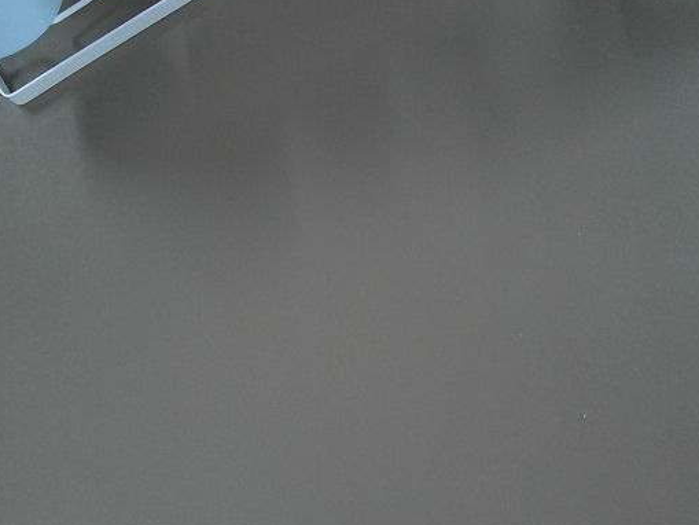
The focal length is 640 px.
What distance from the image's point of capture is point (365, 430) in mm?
352

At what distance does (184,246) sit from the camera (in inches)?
14.10

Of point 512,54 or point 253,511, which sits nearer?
point 253,511

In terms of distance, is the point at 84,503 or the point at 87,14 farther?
the point at 87,14

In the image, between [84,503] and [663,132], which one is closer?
[84,503]

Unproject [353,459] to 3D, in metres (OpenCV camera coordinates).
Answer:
(0.002, 0.107, 0.350)

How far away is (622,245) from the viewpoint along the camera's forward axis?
0.364 metres

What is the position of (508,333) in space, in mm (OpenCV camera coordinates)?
(88, 39, 359)

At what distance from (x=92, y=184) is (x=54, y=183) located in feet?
0.073

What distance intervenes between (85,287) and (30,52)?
0.466 ft

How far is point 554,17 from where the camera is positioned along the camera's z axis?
37.5cm

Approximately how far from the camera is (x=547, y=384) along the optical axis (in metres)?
0.357

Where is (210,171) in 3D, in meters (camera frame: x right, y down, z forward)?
(-0.079, -0.052, 0.362)

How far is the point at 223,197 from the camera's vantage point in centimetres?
36.1

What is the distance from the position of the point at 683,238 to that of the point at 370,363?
0.621 feet

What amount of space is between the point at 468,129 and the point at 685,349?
0.171 meters

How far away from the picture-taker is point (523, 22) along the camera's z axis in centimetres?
37.4

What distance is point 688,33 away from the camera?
376mm

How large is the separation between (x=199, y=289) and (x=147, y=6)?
170mm

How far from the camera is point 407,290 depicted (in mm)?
359

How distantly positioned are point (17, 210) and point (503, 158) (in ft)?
0.915
